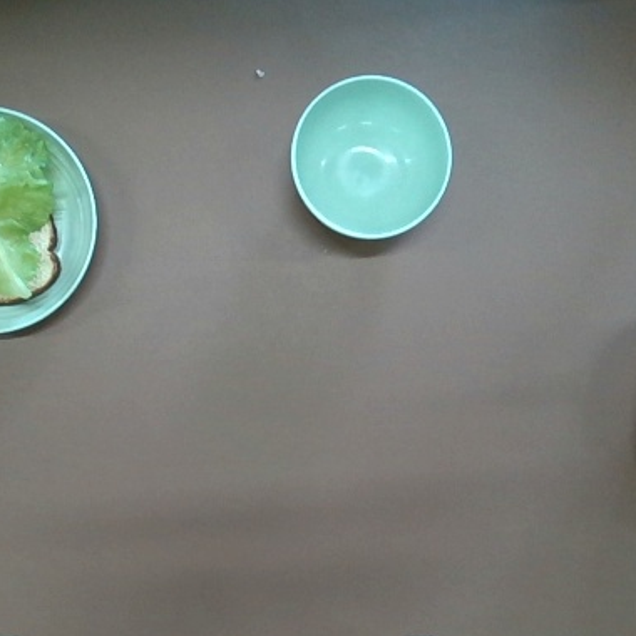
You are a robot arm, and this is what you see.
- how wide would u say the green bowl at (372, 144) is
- Approximately 13.5 centimetres.
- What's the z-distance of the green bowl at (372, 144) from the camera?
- Approximately 57.8 centimetres.
